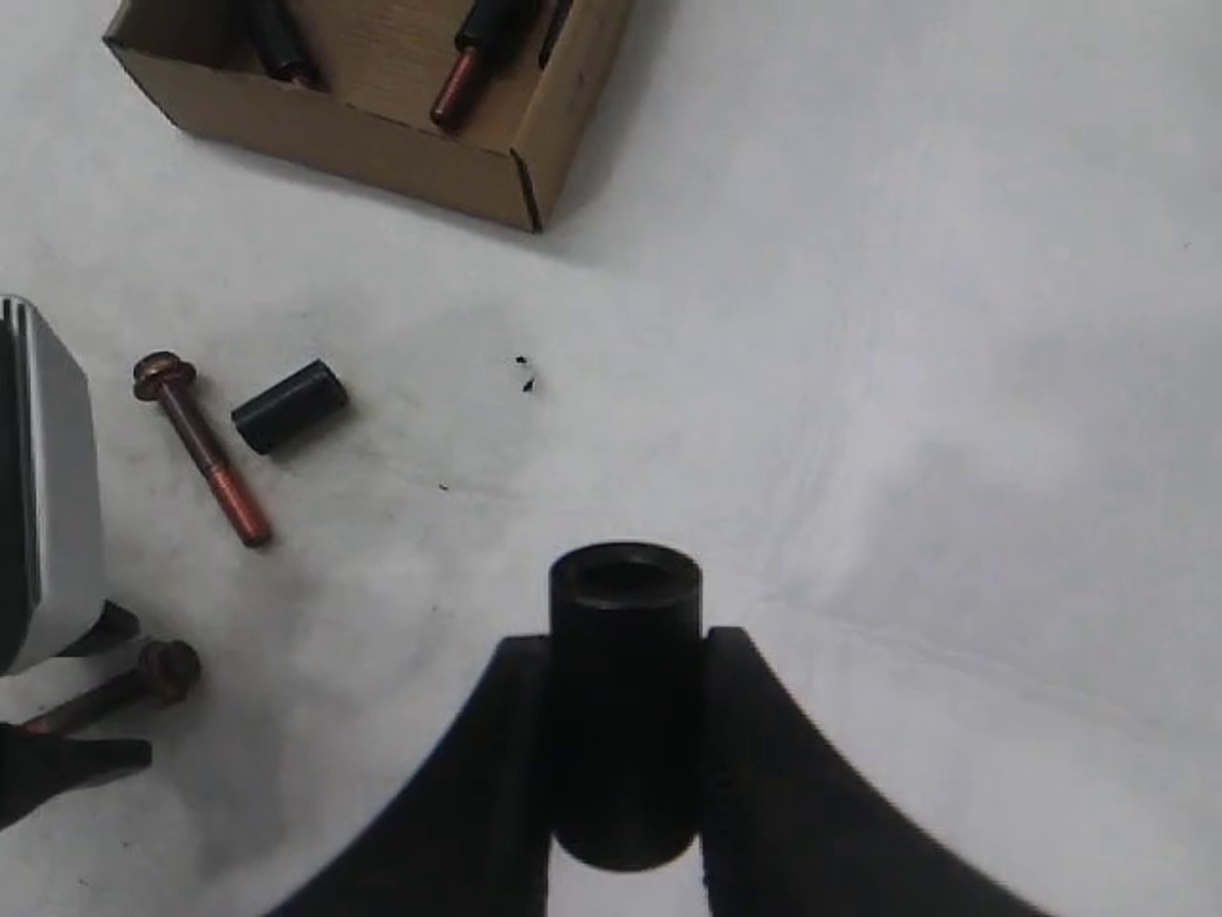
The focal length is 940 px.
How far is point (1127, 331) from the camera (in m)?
0.32
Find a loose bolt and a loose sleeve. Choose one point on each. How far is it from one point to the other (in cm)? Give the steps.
Loose bolt: pixel (199, 447), depth ≈ 31.1 cm
Loose sleeve: pixel (293, 405), depth ≈ 31.2 cm
Gap across the image ≈ 3.3 cm
Depth gap = 31.2 - 31.1 = 0.1 cm
Total distance = sqrt(gap across the image^2 + depth gap^2) = sqrt(3.3^2 + 0.1^2) = 3.3 cm
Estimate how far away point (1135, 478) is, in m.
0.30
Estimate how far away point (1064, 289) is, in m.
0.32
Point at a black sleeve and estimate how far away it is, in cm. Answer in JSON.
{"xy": [627, 763], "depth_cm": 10.2}
